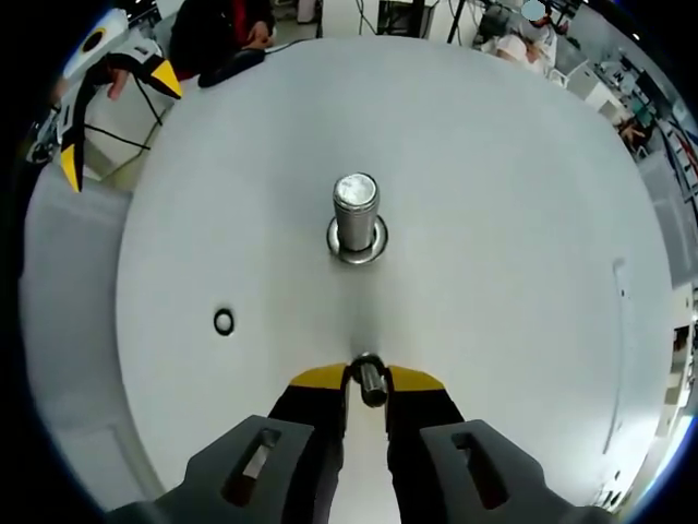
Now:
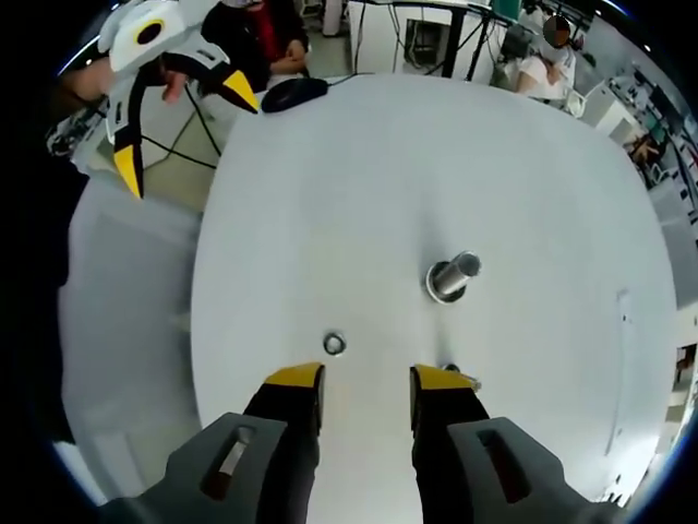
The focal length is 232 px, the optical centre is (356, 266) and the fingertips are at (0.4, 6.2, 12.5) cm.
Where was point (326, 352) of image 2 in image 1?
[218, 332]
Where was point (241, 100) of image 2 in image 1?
[165, 87]
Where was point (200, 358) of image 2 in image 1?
[124, 348]
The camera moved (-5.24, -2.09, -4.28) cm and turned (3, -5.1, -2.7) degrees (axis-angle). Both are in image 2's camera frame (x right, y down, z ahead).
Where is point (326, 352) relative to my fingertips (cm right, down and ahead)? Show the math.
Match in image 1: (218, 332)
Lens distortion: too large to triangulate
Depth by eye ≈ 18.2 cm
Right of the camera ≈ -2.5 cm
Down from the camera ≈ 7.1 cm
From the fingertips = (right, down, depth) − fingertips = (-2.5, 7.1, 18.2) − (0.4, 6.2, 12.5) = (-2.9, 0.9, 5.7) cm
If I closed now, would that point be between the fingertips? no
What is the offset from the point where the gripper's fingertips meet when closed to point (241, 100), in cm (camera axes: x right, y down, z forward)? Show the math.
Match in image 1: (165, 87)
Lens distortion: too large to triangulate
Depth by eye ≈ 14.7 cm
Right of the camera ≈ -10.2 cm
Down from the camera ≈ -14.7 cm
From the fingertips = (right, down, depth) − fingertips = (-10.2, -14.7, 14.7) − (0.4, 6.2, 12.5) = (-10.6, -20.9, 2.2) cm
If I closed now, would that point be between the fingertips? no
